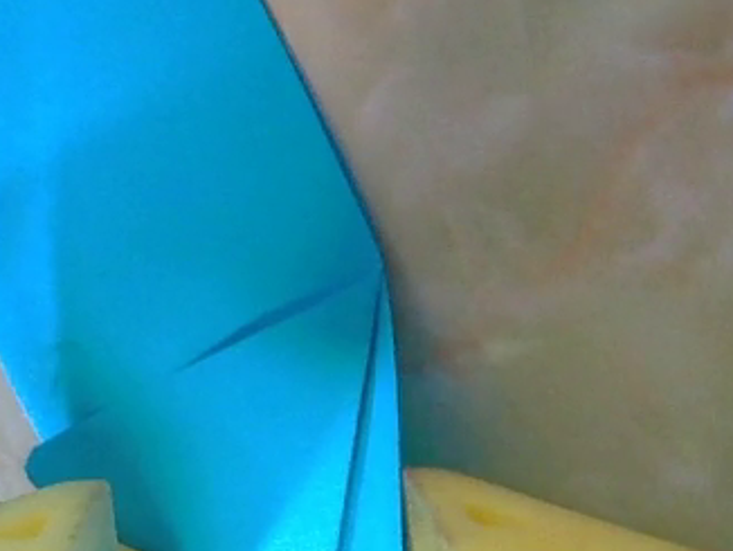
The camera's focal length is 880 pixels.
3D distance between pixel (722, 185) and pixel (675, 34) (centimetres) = 1.3
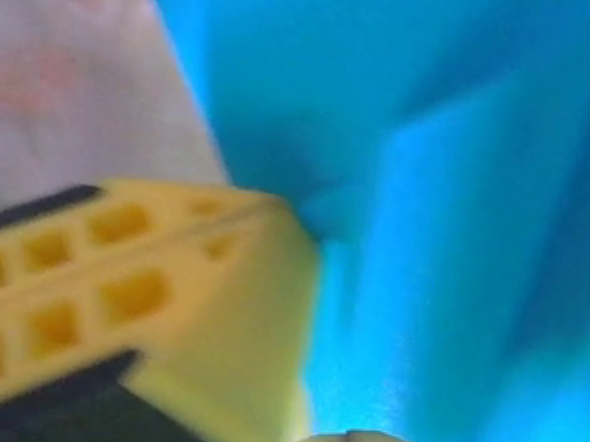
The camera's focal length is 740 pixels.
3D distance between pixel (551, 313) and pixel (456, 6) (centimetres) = 4.3
